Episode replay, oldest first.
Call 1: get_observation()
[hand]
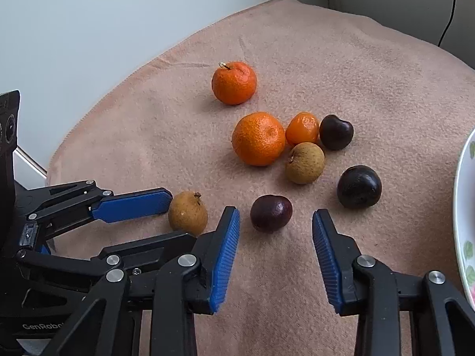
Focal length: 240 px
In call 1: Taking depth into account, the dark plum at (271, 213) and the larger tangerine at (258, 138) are 5.0 centimeters apart.
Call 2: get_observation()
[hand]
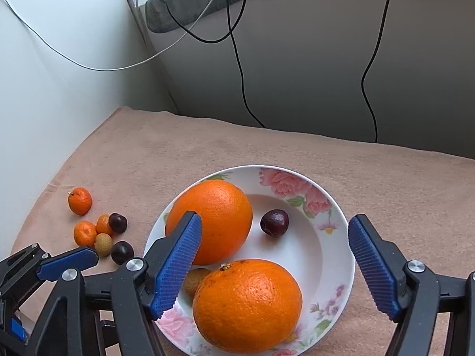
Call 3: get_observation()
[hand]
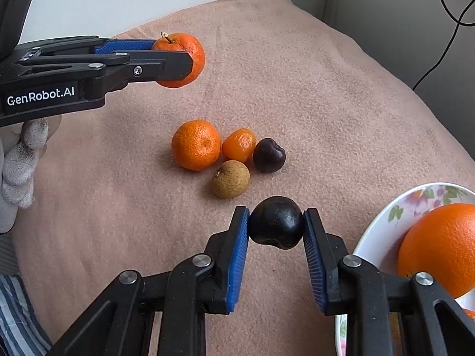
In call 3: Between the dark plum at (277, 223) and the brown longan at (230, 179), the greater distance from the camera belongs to the brown longan.
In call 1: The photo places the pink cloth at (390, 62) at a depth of 21.4 centimeters.
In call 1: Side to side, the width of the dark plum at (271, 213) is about 2.3 centimeters.
